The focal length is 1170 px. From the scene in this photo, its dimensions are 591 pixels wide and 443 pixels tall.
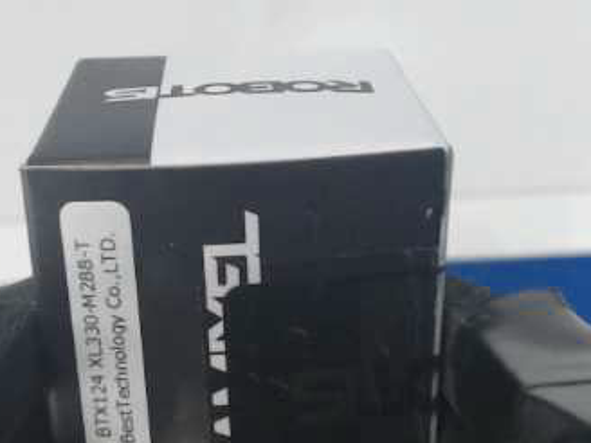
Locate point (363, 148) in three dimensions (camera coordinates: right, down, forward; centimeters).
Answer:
(0.7, -0.8, 12.7)

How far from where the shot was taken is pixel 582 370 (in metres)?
0.106

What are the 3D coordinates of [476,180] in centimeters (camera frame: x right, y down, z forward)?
(4.1, -0.9, 26.9)

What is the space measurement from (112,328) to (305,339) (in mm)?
22

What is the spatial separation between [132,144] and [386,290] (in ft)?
0.108

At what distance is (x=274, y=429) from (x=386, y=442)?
0.044ft

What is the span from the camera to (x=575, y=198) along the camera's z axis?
272 millimetres

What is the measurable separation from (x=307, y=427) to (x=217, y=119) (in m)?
0.038

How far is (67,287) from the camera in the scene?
130 mm

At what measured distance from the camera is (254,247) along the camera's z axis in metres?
0.129

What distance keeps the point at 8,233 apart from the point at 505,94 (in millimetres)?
116

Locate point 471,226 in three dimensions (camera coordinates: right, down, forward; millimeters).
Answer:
(40, 1, 275)

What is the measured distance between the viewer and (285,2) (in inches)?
9.92

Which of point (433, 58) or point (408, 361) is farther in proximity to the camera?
point (433, 58)

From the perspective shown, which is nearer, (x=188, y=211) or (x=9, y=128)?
(x=188, y=211)

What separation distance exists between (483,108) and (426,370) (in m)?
0.134

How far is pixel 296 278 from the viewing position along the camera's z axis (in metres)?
0.131

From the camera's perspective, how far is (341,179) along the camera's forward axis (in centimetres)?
12.6

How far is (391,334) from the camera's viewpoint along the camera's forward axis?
135mm

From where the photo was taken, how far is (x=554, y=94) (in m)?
0.262

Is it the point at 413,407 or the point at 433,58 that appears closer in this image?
the point at 413,407
